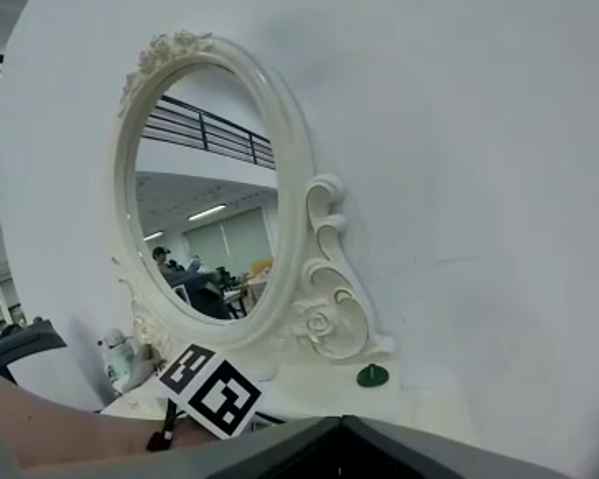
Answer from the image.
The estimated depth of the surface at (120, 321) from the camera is 0.689 metres.
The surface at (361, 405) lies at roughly 0.297 metres from the camera.
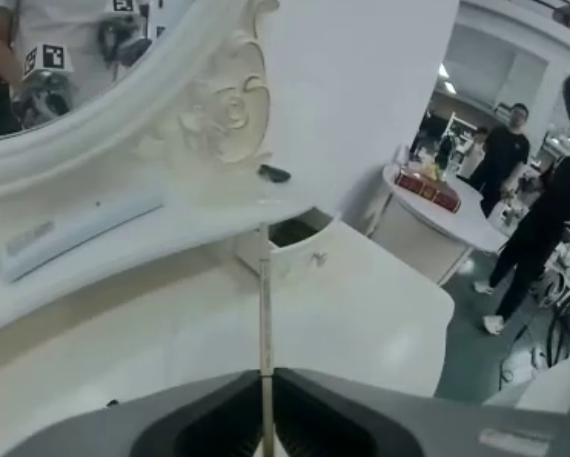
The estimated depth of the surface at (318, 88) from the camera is 0.481 metres.
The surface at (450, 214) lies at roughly 0.833 metres from the camera.
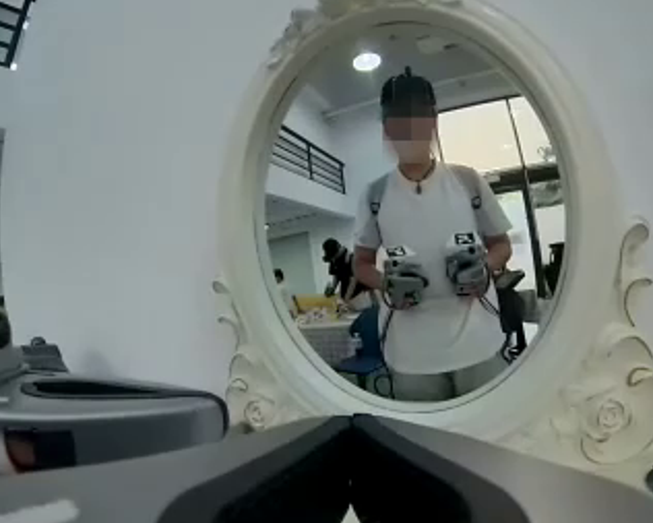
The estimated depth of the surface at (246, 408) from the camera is 0.498 metres.
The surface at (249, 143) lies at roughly 0.484 metres from the camera.
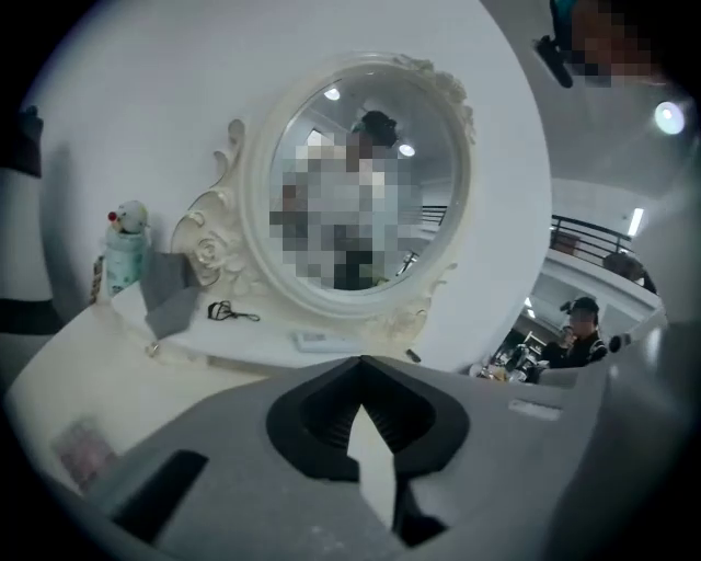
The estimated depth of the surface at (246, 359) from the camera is 0.213 metres.
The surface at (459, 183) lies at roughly 0.399 metres from the camera.
